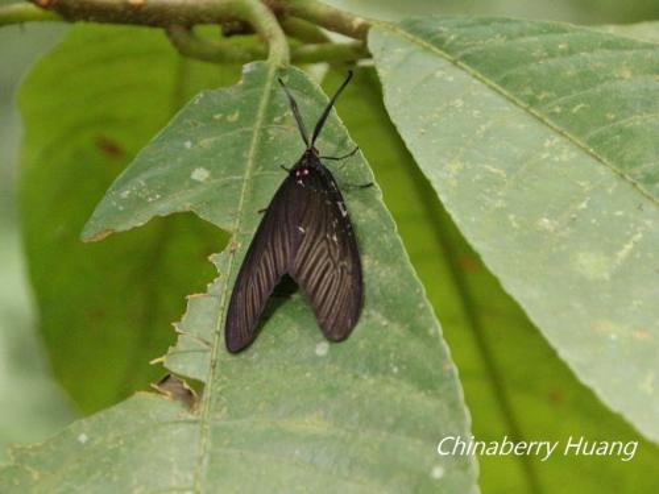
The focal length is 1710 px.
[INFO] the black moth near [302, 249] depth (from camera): 21.9 centimeters
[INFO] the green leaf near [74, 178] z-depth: 29.6 centimeters
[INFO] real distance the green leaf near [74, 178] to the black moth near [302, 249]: 8.8 centimeters
